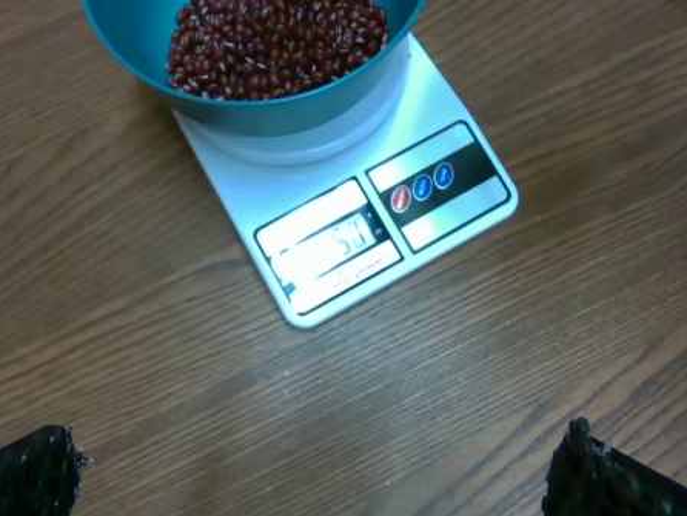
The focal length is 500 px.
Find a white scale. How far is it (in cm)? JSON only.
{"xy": [355, 197], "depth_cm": 28.4}
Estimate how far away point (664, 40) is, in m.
0.325
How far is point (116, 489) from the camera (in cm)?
27.1
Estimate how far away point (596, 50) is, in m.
0.325
